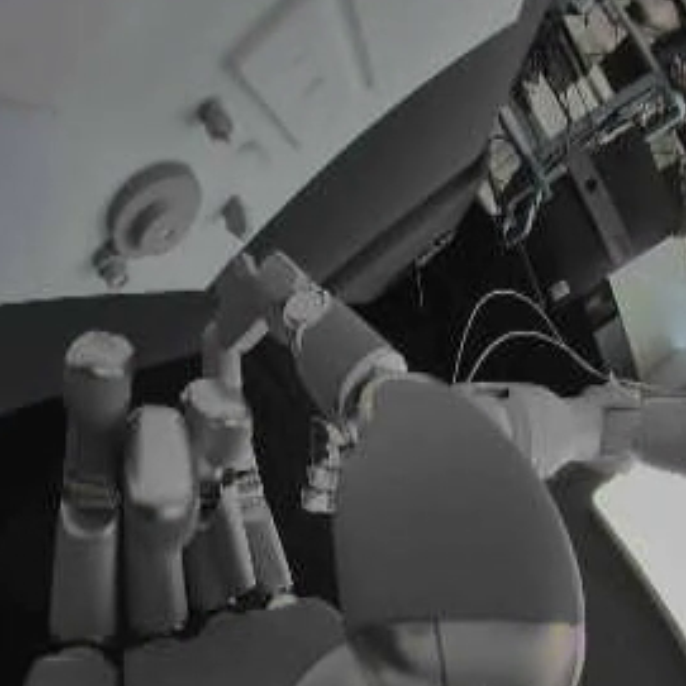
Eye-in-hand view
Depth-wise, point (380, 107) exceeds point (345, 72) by 7.4 cm.
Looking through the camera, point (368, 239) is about 71.1 cm away.
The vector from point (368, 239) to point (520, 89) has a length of 86.9 cm.
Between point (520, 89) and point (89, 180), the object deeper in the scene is point (520, 89).
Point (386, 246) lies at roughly 98.4 cm from the camera.
